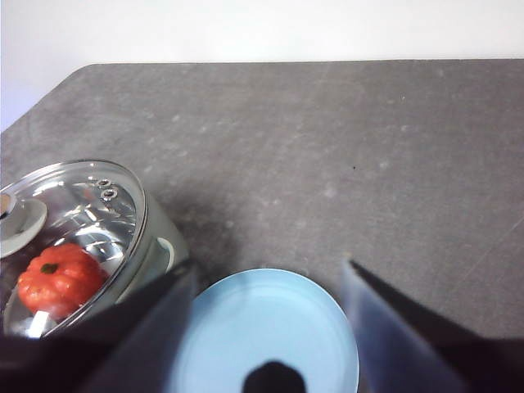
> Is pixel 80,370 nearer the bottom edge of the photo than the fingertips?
Yes
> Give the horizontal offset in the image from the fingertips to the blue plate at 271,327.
0.4 centimetres to the right
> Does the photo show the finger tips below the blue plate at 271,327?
No
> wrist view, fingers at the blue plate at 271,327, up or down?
Down
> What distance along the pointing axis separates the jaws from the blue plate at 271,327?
20.5 centimetres
